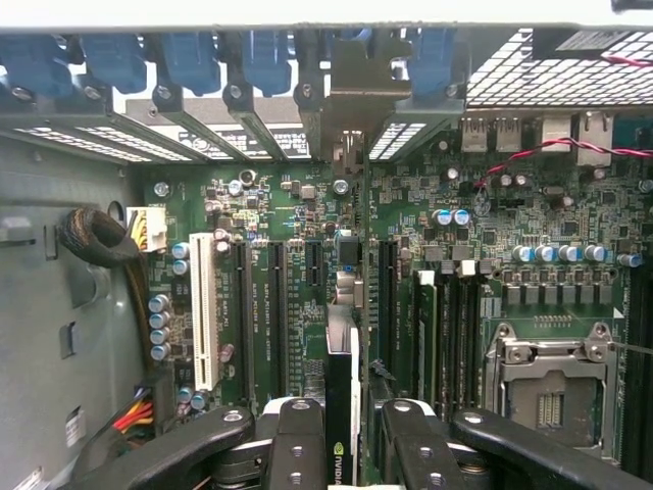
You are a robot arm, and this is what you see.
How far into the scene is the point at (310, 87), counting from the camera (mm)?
About 113 millimeters
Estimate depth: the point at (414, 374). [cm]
About 22.8 centimeters
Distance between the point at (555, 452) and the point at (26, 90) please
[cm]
About 16.2 centimeters
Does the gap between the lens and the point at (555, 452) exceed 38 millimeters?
Yes
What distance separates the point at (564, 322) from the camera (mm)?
About 228 millimeters
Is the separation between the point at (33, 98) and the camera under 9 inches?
Yes
